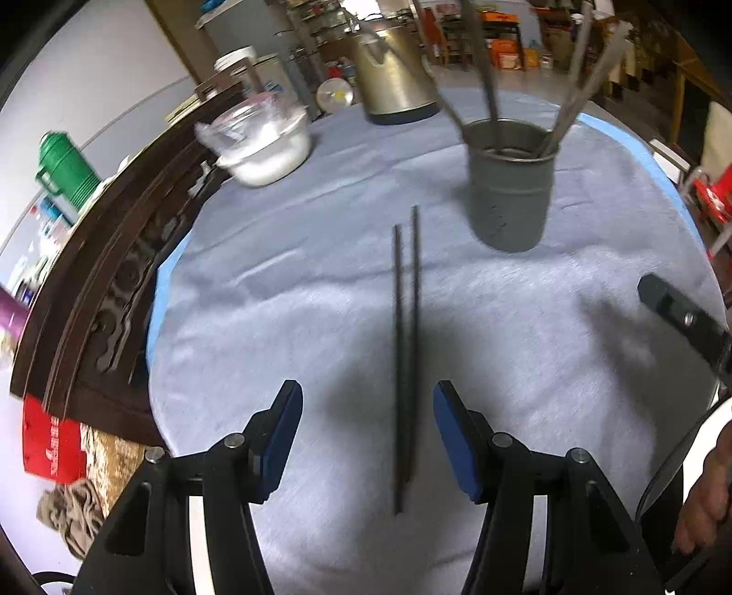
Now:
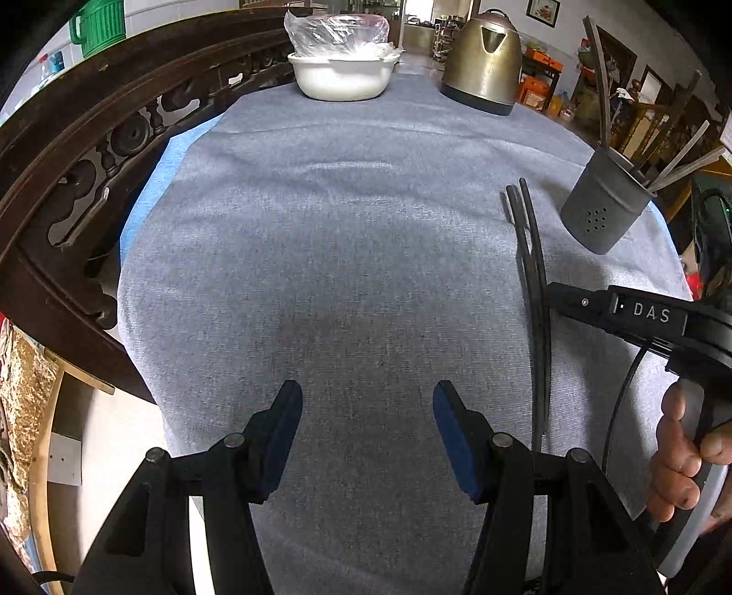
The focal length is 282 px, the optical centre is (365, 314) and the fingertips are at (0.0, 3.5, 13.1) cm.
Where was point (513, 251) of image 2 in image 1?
[390, 305]
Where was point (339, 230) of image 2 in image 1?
[255, 334]
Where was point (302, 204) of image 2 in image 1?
[234, 318]
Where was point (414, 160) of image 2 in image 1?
[316, 235]
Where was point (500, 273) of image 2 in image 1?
[377, 333]
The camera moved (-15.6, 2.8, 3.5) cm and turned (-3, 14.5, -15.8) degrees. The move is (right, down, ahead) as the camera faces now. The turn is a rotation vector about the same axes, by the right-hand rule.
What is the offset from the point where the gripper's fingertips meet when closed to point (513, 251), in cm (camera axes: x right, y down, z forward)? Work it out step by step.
In image 1: (390, 305)
Lens distortion: too large to triangulate
Estimated depth ≈ 20.3 cm
Right of the camera ≈ 12.1 cm
Down from the camera ≈ -5.1 cm
Offset = (right, down, depth) - fingertips = (12.1, -5.1, 20.3) - (0.0, 3.5, 13.1) = (12.1, -8.6, 7.2) cm
Between the fingers? no
